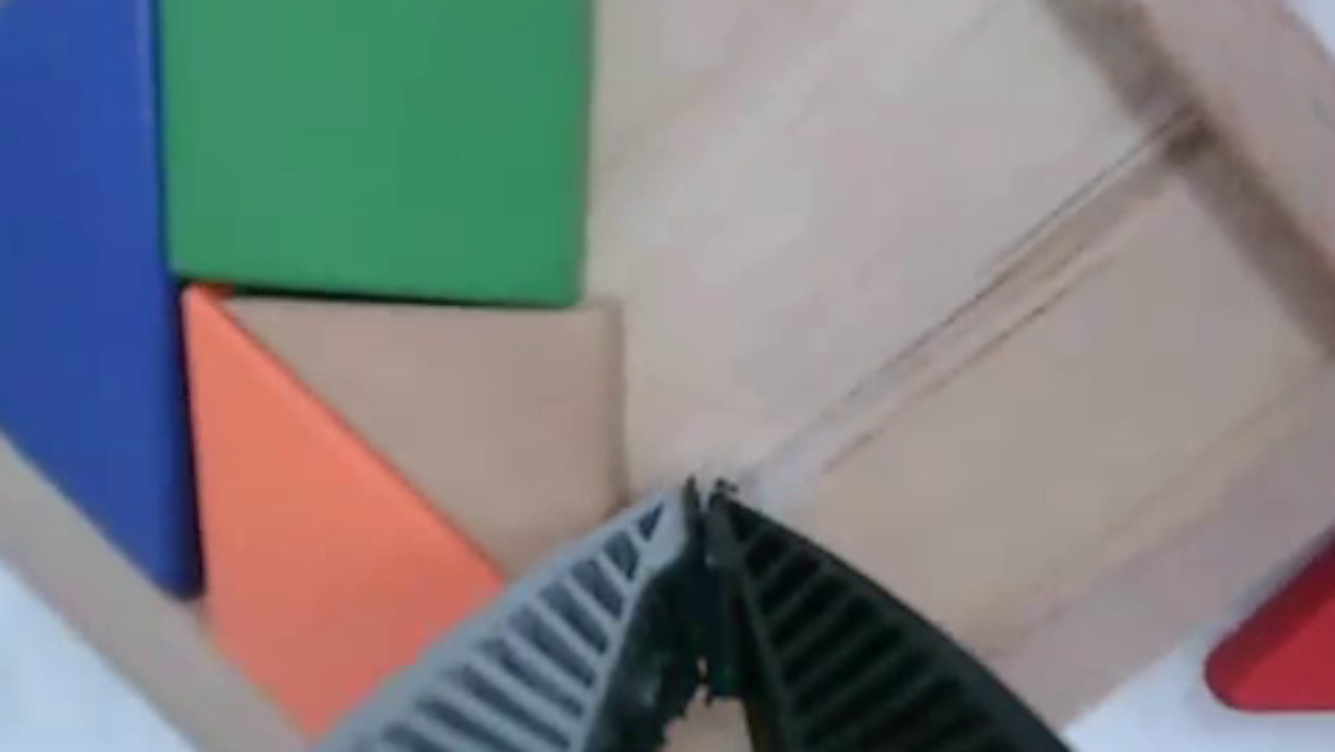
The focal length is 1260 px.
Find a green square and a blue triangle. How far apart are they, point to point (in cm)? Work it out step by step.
Green square: pixel (377, 37), depth: about 10.8 cm
Blue triangle: pixel (23, 276), depth: about 11.4 cm
Offset across the image: about 3.9 cm
Depth offset = 11.4 - 10.8 = 0.6 cm
Distance = sqrt(offset across the image^2 + depth offset^2) = sqrt(3.9^2 + 0.6^2) = 3.9 cm
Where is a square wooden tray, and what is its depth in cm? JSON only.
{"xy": [1008, 237], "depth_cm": 11.5}
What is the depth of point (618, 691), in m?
0.099
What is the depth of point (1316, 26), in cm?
11.2
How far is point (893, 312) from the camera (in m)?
0.117
